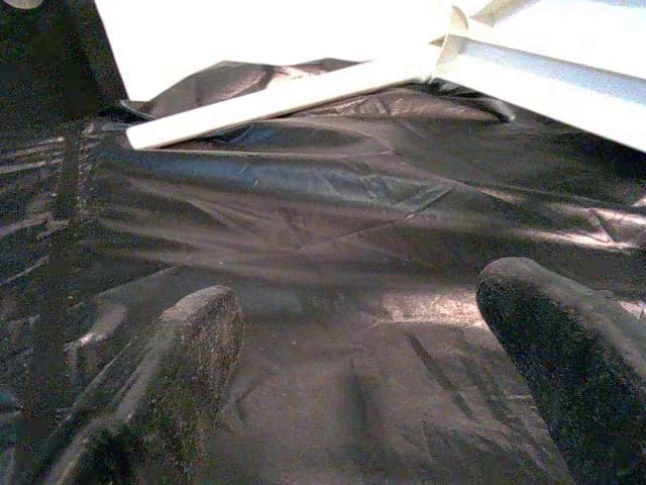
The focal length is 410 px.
the point at (465, 206) observed depth: 31 cm
the point at (194, 343) / the point at (67, 194) distance: 33 cm
further back: the point at (159, 403) or the point at (570, 179): The point at (570, 179)
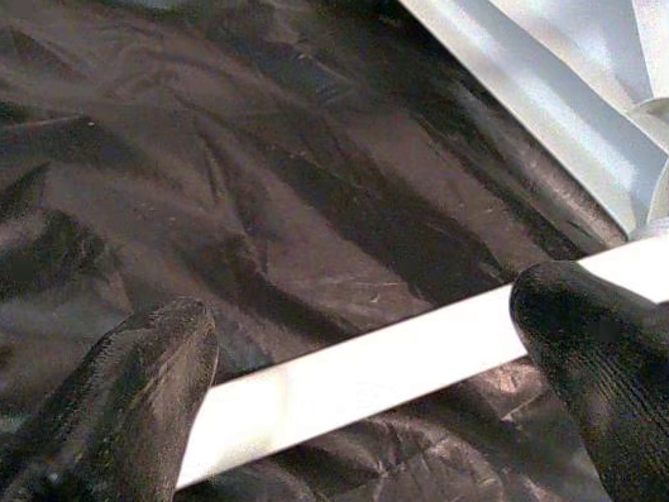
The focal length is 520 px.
the point at (264, 290) observed depth: 24 cm
the point at (264, 290) / the point at (314, 96) distance: 15 cm
further back: the point at (496, 199) or the point at (391, 495): The point at (496, 199)
